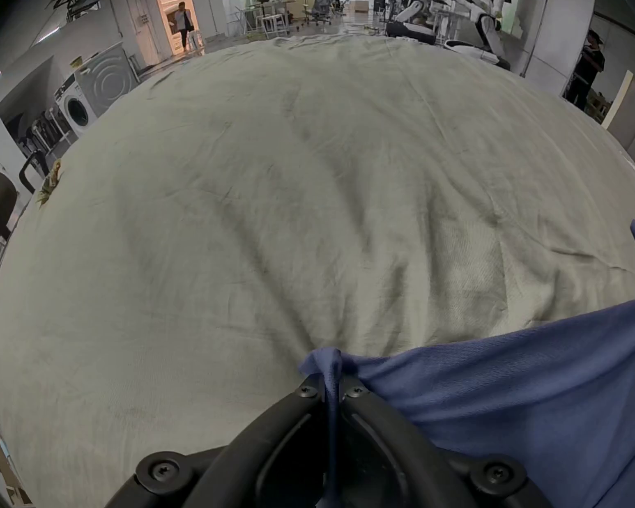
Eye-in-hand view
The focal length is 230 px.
What depth would a depth sensor at the camera report for the spot at (x=223, y=180)?
(A) 30.9 centimeters (B) 7.6 centimeters (C) 15.3 centimeters
C
Is the spot at (x=269, y=211) more in the foreground than the spot at (x=470, y=153)?
(A) Yes (B) No
A
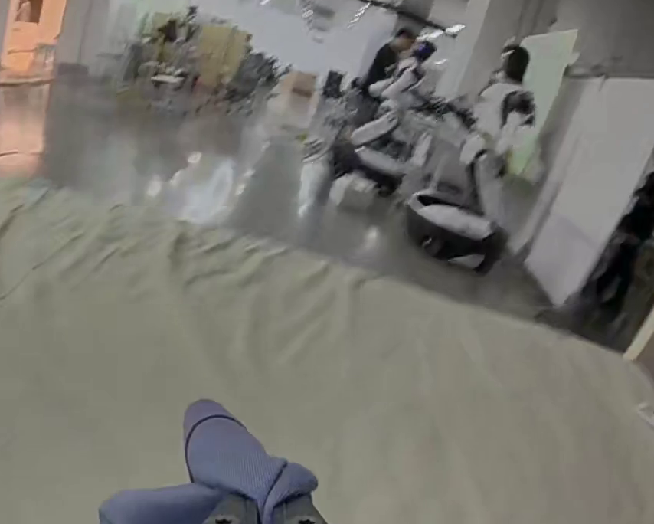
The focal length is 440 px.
What depth would a depth sensor at the camera report for the spot at (x=9, y=348)?
(A) 60.9 centimeters (B) 30.8 centimeters (C) 43.3 centimeters (D) 21.9 centimeters
C
Is the spot at (x=566, y=309) more in the foreground than the spot at (x=421, y=70)?
(A) No (B) Yes
B
